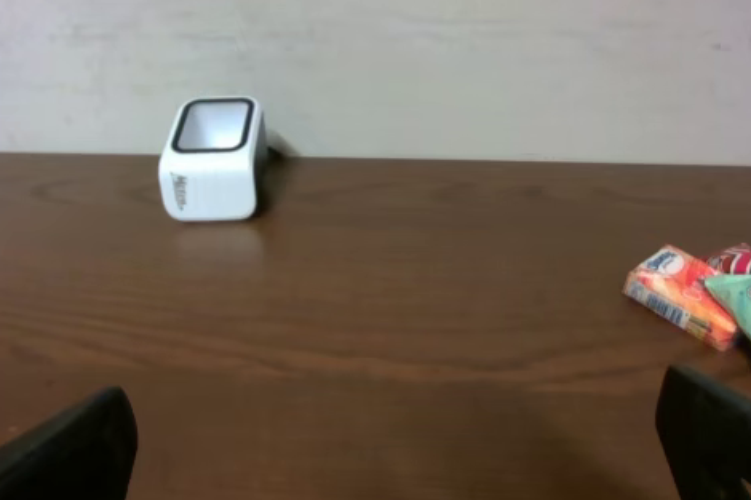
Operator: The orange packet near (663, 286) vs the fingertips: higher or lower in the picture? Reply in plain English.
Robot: The orange packet near (663, 286) is higher in the picture.
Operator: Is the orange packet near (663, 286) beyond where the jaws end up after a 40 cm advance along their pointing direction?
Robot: No.
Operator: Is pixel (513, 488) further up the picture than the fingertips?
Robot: No.
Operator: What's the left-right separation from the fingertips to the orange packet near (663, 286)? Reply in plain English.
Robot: The lateral move that lines the hand up with the orange packet near (663, 286) is 19.2 cm right.
